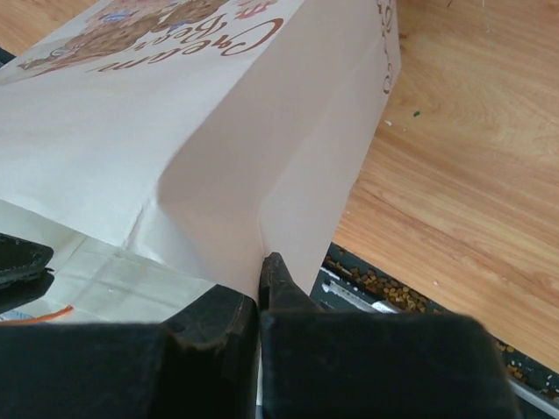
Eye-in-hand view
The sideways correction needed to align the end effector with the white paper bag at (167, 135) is 24 mm left.
